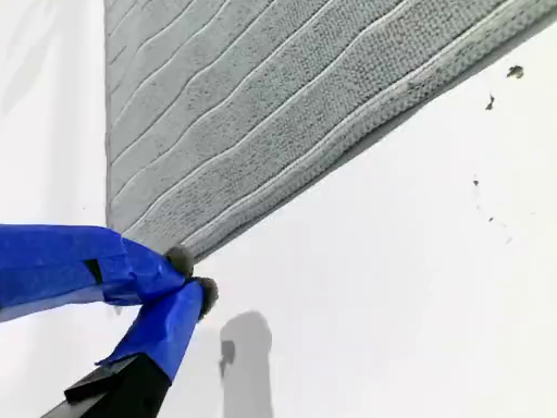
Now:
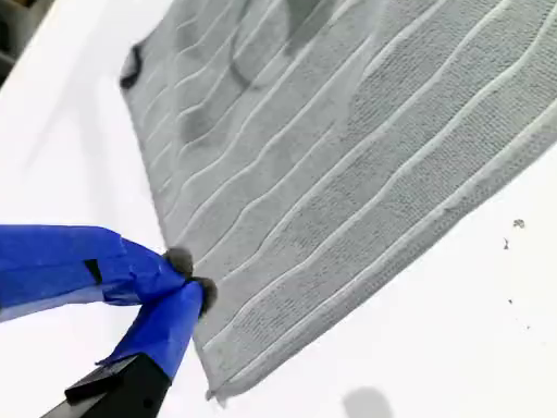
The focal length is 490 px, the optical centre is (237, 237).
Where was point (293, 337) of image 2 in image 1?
[200, 240]
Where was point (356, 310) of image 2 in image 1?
[275, 212]
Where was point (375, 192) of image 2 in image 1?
[330, 61]
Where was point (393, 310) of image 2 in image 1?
[316, 213]
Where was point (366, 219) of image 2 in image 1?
[311, 96]
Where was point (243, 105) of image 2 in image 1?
out of view
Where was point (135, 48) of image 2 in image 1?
out of view
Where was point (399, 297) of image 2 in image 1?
[327, 197]
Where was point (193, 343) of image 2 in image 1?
hidden
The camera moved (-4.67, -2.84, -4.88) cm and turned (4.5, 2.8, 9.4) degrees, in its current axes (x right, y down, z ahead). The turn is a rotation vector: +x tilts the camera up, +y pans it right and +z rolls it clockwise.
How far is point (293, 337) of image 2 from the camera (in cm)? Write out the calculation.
Match in image 1: (200, 240)
Lens distortion: small
Corrected for the turn = (200, 240) rotated by (-4.5, -2.8, -9.4) degrees = (180, 287)
Shift in x = 180 - 293 = -113 px
Pixels from centre = 180 - 237 = -57 px
Depth = (focal length * move right - pixels from centre * move ahead) / shift = (490 * (-4.67) - (-57) * (-4.88)) / (-113) = (-2288.3 - 278.16) / (-113) = -2566.46 / (-113) = 22.7 cm
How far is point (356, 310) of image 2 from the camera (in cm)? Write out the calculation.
Match in image 1: (275, 212)
Lens distortion: small
Corrected for the turn = (275, 212) rotated by (-4.5, -2.8, -9.4) degrees = (250, 246)
Shift in x = 250 - 356 = -106 px
Pixels from centre = 250 - 237 = 13 px
Depth = (focal length * move right - pixels from centre * move ahead) / shift = (490 * (-4.67) - 13 * (-4.88)) / (-106) = (-2288.3 - (-63.44)) / (-106) = -2224.86 / (-106) = 21.0 cm
